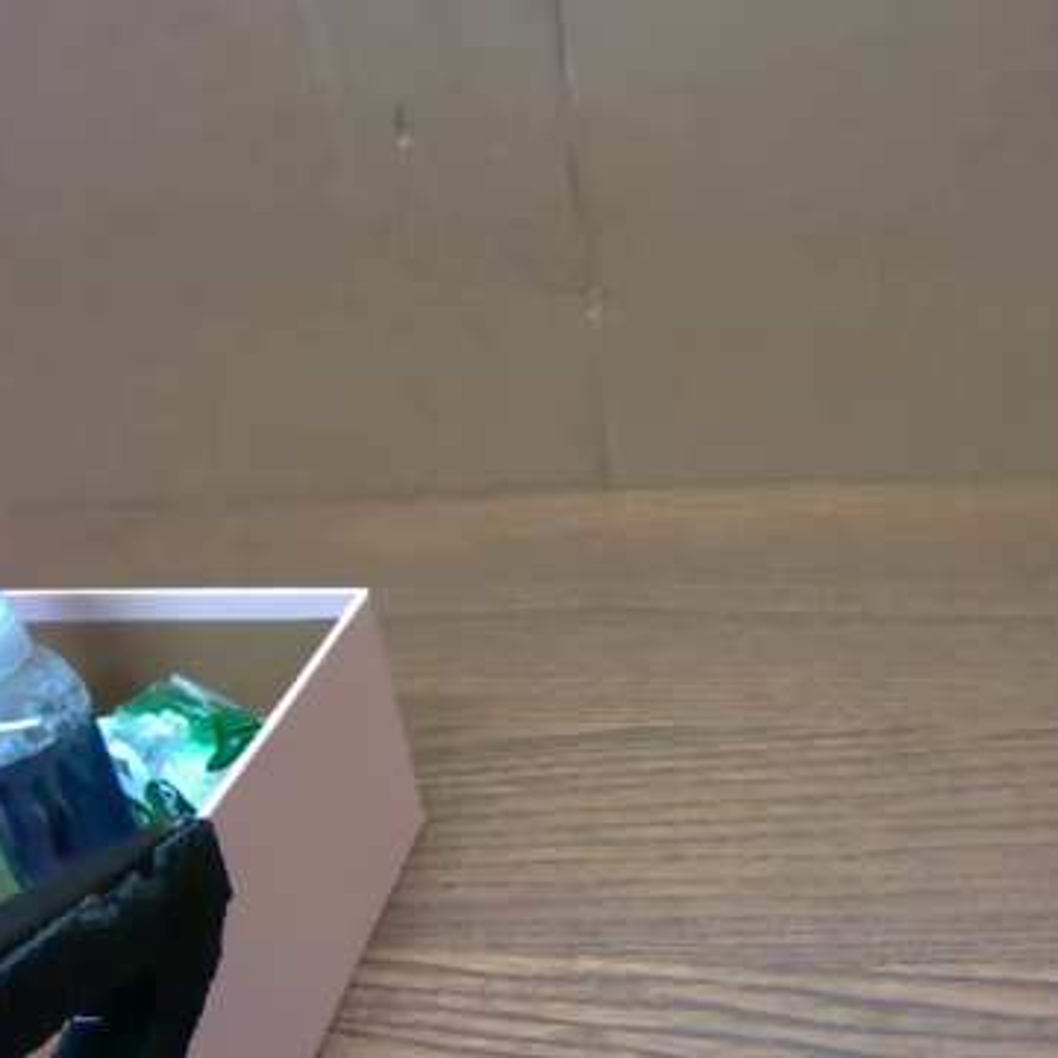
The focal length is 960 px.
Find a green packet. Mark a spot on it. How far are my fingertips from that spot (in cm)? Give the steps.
Where the fingertips would meet: at (662, 875), depth: about 9.5 cm
Green packet: at (180, 733), depth: about 27.7 cm
Forward = object depth - fingertip depth = 27.7 - 9.5 = 18.2 cm
Right of the fingertips: about -14.1 cm
Down from the fingertips: about 2.6 cm
Distance = sqrt(forward^2 + right^2 + down^2) = sqrt(18.2^2 + (-14.1)^2 + 2.6^2) = 23.2 cm
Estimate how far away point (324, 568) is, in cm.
56.7
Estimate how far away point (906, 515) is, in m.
0.571
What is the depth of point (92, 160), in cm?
57.1
